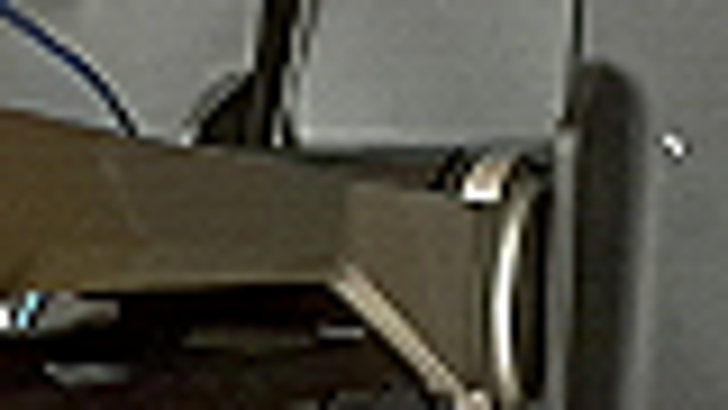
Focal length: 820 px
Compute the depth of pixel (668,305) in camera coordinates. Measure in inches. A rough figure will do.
14
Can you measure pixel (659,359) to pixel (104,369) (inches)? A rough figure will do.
9
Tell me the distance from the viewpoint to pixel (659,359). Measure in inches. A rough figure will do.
14
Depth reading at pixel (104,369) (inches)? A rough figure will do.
10
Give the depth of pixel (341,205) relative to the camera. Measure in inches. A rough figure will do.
10
